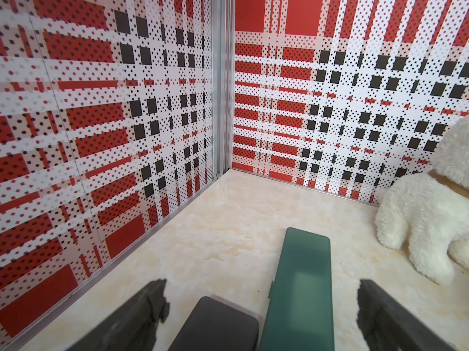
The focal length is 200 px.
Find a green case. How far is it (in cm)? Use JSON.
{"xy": [299, 323], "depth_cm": 20.6}
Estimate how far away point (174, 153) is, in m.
0.41
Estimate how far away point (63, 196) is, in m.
0.24
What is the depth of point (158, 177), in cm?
38.2
